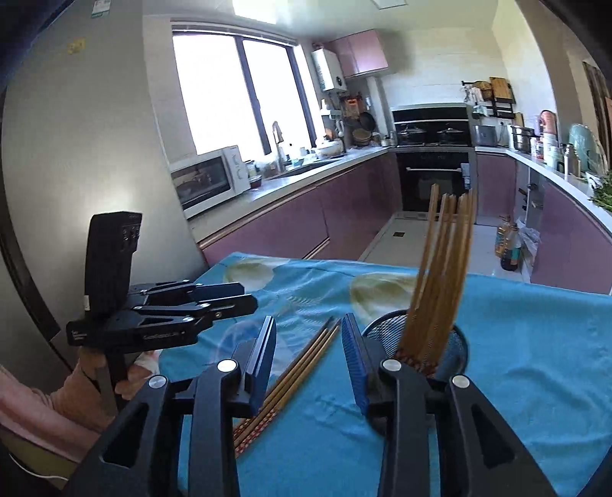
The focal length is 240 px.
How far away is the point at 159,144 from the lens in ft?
1.484

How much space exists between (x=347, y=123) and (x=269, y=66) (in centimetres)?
112.7

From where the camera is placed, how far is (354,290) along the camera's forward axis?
1.217ft

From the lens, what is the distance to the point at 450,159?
1.765 meters

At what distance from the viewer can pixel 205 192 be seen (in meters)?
0.904

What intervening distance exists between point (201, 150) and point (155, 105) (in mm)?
481

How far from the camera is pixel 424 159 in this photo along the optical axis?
192.2cm

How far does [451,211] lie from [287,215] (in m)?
0.917

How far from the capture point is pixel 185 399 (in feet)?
0.203

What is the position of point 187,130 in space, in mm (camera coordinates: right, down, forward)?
(-689, -768, 1056)

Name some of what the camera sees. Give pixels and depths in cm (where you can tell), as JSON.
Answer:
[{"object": "window", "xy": [233, 88]}, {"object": "microwave", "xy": [206, 181], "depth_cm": 89.3}, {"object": "pale counter", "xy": [287, 185], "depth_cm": 100.8}]

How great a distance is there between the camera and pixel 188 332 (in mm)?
138

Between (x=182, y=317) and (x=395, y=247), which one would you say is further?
(x=395, y=247)

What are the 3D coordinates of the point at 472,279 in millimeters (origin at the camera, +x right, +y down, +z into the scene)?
(258, 23, 302)

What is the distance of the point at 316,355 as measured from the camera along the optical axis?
282mm

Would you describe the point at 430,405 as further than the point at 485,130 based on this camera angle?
No

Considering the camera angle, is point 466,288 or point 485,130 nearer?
point 466,288

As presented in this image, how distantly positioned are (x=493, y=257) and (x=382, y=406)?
6.519 ft
